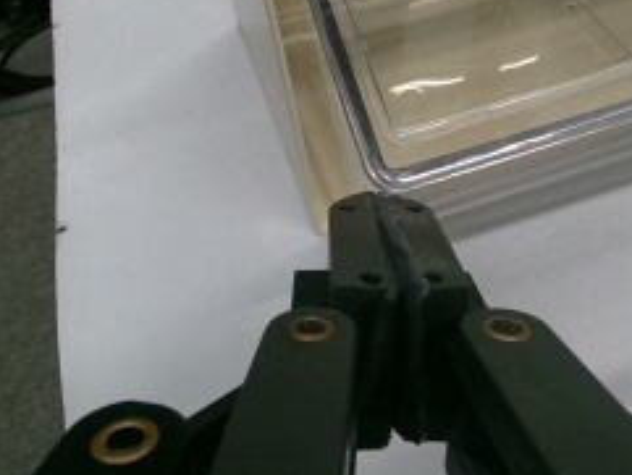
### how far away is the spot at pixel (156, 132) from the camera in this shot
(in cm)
22.3

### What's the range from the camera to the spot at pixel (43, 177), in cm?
102.7

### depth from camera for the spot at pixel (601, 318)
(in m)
0.161

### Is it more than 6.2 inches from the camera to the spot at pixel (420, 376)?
no

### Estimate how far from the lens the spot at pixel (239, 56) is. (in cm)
24.5

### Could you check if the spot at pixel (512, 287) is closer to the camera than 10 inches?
yes

